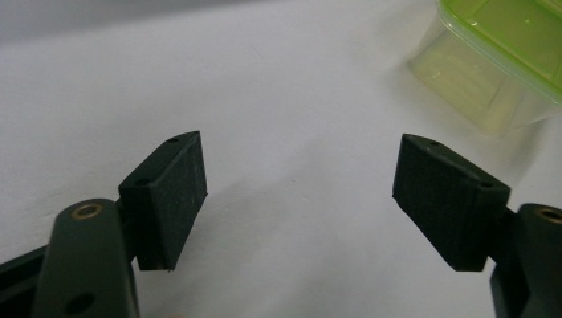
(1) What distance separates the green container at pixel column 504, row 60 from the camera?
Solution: Roughly 16.3 cm
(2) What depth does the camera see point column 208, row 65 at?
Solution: Roughly 16.4 cm
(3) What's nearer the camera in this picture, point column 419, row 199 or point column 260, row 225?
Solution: Point column 419, row 199
